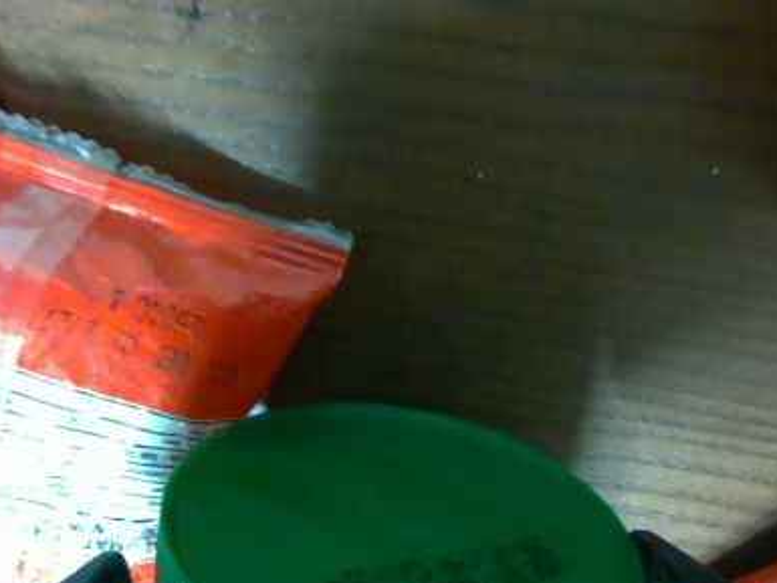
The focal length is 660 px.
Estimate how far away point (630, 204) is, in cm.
10.8
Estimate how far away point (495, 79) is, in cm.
10.3
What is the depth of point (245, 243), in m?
0.102
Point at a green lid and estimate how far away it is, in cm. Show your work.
Position in the image: (398, 533)
Opposite edges: (162, 564), (640, 564)
Apparent size = 640 − 162 = 478 px
Physical size ≈ 5.9 cm
Distance = focal length × physical size ÷ apparent size = 660 × 5.9 ÷ 478 = 8.1 cm
